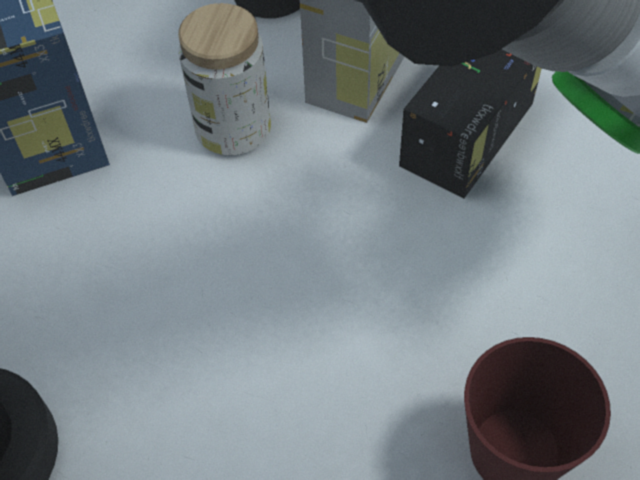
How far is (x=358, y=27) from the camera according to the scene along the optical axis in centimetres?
71.7

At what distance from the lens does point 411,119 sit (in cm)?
72.1

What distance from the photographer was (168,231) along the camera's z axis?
74.7 cm

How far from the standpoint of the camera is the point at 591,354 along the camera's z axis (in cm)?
67.6

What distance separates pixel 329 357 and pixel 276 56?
321 millimetres

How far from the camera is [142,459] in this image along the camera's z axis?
63.9cm

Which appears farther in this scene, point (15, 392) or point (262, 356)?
point (262, 356)

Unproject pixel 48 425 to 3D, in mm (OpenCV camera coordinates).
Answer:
(-188, 128, 622)

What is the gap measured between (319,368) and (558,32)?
348 mm

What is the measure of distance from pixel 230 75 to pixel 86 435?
29.3cm

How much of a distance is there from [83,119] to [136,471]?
0.286m

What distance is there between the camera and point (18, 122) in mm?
708

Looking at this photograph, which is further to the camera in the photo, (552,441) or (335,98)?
(335,98)

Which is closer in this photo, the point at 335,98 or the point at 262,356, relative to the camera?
the point at 262,356

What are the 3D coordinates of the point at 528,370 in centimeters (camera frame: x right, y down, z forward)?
(14.2, 8.9, 61.1)

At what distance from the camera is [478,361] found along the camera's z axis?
58.0 centimetres

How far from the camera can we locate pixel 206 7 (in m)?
0.720
